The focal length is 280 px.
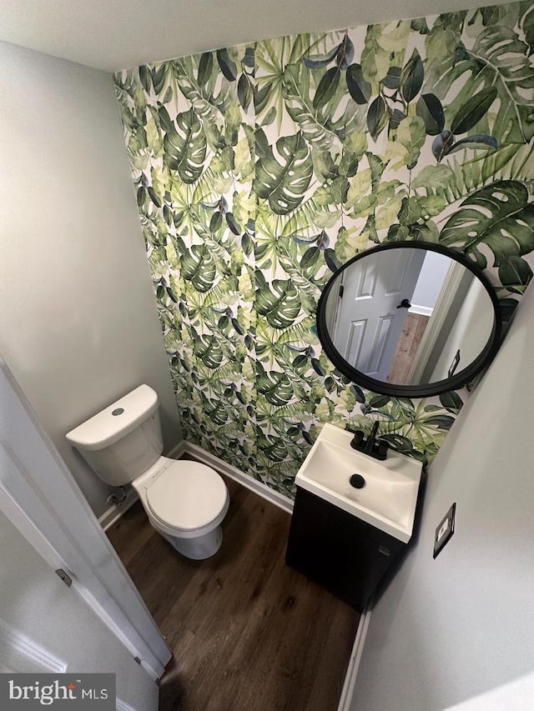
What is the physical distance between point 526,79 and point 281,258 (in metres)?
0.73

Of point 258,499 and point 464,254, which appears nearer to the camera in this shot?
point 464,254

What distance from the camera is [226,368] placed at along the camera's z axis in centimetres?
158

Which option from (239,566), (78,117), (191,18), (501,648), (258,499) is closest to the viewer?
(501,648)

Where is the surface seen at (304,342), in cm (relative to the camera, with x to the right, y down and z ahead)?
(16, -6, 123)

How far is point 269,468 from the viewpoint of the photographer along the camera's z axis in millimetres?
1757

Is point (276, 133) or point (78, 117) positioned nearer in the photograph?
point (276, 133)

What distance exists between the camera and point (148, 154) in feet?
4.00

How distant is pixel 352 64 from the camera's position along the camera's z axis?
0.74m

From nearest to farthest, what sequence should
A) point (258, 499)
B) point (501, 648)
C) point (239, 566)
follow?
point (501, 648) < point (239, 566) < point (258, 499)

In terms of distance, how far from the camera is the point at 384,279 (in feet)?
3.30

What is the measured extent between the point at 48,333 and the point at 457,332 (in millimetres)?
1572

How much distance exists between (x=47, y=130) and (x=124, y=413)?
119cm

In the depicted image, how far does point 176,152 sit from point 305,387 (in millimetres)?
1124

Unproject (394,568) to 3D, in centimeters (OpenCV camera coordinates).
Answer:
(54, 91, 121)

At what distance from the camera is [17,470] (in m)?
0.48

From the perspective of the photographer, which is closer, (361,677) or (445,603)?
(445,603)

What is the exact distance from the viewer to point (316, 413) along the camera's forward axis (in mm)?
1370

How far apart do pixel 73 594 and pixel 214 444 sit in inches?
53.7

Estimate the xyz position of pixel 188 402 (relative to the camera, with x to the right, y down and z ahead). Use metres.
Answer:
(-0.54, 0.32, 1.94)

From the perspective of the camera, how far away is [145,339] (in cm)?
164

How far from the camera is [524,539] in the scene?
1.44 feet

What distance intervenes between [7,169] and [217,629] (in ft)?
6.79
